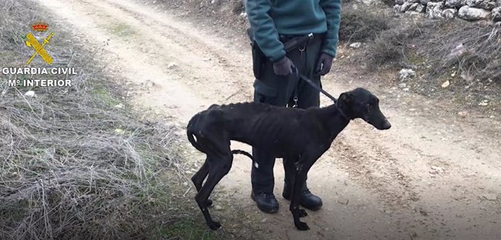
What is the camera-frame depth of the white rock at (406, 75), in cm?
616.4
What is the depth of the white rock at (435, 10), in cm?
705.9
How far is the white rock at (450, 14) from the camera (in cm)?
682.0
